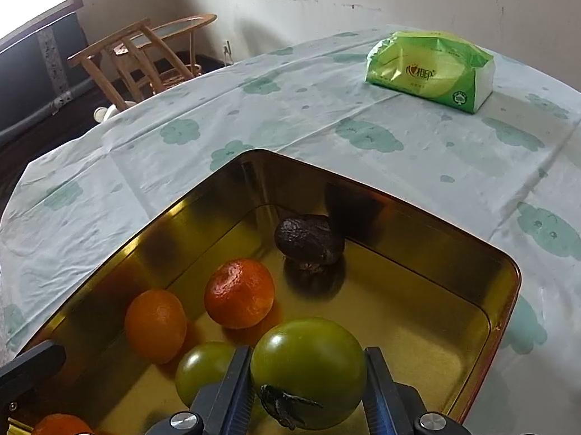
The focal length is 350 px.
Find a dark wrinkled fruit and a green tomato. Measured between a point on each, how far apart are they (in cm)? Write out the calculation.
Dark wrinkled fruit: at (306, 239), depth ≈ 18.8 cm
Green tomato: at (309, 368), depth ≈ 9.7 cm
Difference across the image ≈ 4.4 cm
Depth difference = 18.8 - 9.7 = 9.1 cm
Distance = √(difference across the image² + depth difference²) = √(4.4² + 9.1²) = 10.1 cm
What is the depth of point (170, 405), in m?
0.163
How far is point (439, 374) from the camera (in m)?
0.160
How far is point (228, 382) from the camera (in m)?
0.094
